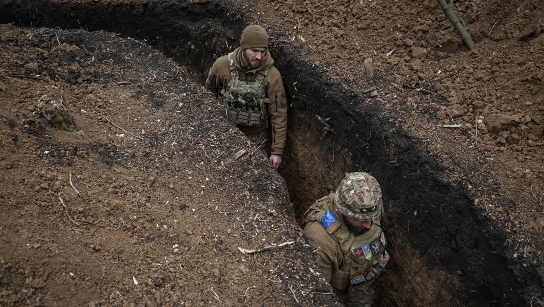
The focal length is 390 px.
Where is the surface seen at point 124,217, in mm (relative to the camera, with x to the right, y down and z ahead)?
(-1470, 639, 3910)

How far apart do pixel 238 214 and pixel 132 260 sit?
116 cm

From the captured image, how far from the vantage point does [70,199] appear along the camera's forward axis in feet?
12.5

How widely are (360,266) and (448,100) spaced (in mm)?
2581

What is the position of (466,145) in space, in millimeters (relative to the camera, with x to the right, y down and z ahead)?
(2369, -97, 4789)

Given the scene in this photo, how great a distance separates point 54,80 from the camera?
529 cm

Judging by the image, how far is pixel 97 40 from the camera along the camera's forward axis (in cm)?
650

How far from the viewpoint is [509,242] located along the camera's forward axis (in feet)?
13.1

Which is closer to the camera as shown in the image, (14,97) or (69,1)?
(14,97)

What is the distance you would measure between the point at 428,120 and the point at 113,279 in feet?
13.4

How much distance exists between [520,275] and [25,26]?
358 inches

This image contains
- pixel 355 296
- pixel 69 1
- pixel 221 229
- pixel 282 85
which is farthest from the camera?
pixel 69 1

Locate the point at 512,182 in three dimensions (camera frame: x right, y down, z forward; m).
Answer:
(2.68, 0.33, 4.39)

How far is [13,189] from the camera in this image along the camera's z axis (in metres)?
3.62

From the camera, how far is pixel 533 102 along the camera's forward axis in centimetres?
482

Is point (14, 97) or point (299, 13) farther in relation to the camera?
point (299, 13)

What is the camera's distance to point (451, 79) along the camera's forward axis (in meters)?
5.46

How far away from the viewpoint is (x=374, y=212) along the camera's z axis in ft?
13.0

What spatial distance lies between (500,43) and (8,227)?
20.2 feet

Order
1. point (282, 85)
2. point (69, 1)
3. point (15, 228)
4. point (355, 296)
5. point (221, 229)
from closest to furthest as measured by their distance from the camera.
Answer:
point (15, 228), point (221, 229), point (355, 296), point (282, 85), point (69, 1)

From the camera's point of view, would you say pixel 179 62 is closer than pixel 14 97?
No

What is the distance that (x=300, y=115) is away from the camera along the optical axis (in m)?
6.37

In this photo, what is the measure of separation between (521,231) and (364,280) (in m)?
1.69
